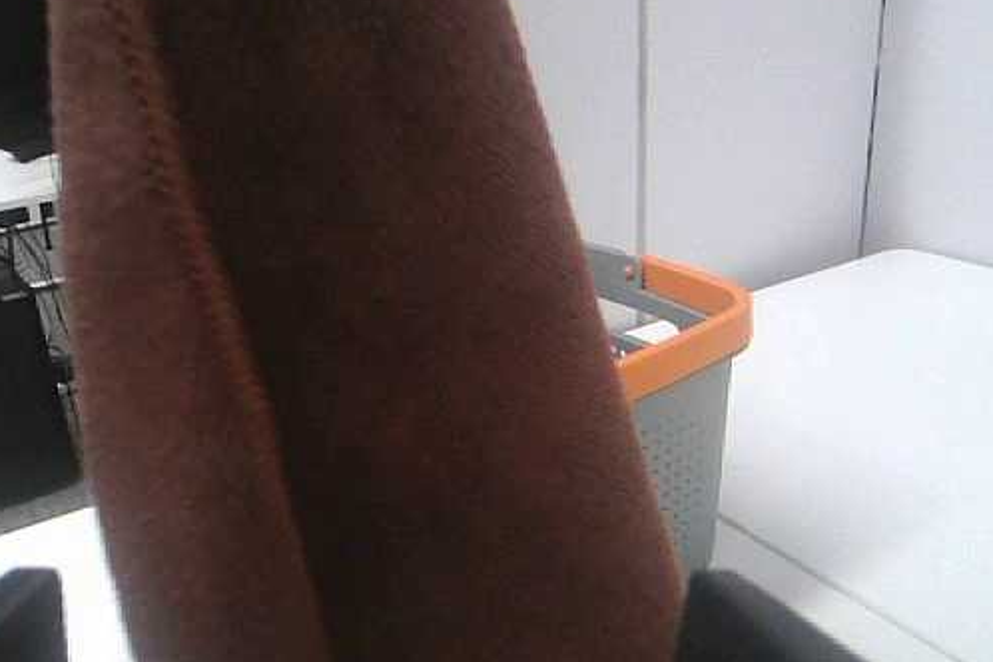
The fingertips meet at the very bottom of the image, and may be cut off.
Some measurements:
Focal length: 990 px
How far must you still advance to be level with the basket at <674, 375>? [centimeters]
30.8 centimeters
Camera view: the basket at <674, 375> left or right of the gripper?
right
